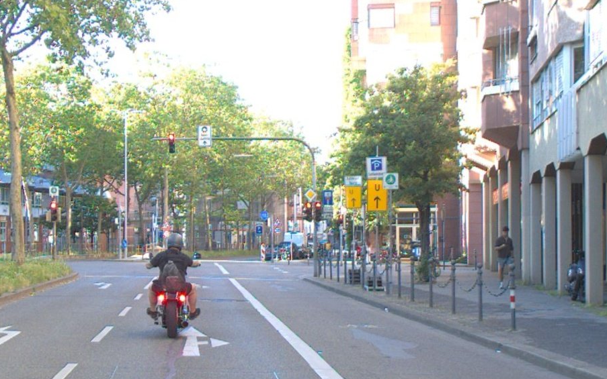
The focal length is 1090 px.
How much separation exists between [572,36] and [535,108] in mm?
7052

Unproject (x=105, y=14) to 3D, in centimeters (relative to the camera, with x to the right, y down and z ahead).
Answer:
(-644, -543, 3530)

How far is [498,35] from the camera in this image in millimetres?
36922

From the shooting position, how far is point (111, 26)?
128 ft

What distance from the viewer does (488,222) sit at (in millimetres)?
55259

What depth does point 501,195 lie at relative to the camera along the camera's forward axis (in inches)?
1792

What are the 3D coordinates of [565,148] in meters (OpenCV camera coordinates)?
(6.30, -0.94, 26.55)

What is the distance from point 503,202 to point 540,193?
1043 cm

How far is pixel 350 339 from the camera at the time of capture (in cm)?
1776

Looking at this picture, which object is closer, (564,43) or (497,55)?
(564,43)

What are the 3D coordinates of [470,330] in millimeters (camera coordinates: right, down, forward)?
(2877, 2318, 18714)

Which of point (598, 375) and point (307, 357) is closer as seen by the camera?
point (598, 375)

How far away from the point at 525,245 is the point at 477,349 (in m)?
19.2

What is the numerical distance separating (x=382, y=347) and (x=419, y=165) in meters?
20.1

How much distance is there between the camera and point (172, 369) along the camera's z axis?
13.1m

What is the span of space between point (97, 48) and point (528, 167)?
1593 cm

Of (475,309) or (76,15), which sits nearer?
(475,309)

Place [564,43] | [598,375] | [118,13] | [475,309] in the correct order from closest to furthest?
1. [598,375]
2. [475,309]
3. [564,43]
4. [118,13]

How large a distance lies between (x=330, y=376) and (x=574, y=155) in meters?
14.0

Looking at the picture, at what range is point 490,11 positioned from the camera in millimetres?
37233

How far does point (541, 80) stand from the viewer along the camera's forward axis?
32.8 m

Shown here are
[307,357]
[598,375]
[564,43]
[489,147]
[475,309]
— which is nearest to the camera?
[598,375]

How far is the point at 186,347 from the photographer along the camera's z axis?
52.8 feet
